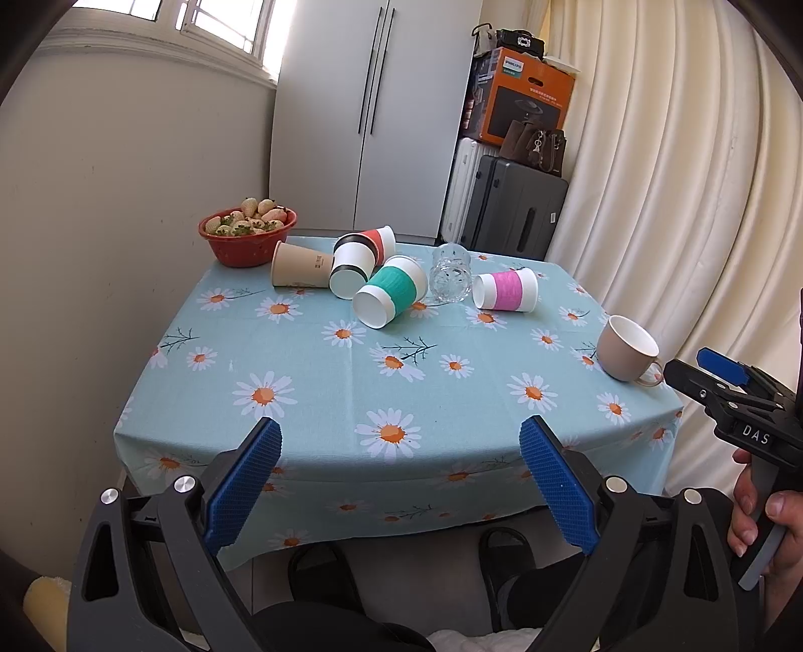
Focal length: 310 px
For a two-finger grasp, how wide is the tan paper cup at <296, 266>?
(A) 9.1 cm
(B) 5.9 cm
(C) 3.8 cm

(B) 5.9 cm

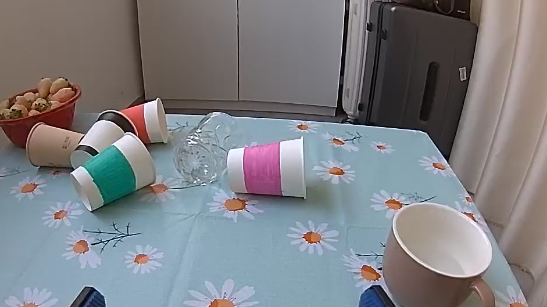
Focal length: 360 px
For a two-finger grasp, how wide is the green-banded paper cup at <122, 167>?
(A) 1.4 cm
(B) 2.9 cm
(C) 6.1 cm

(C) 6.1 cm

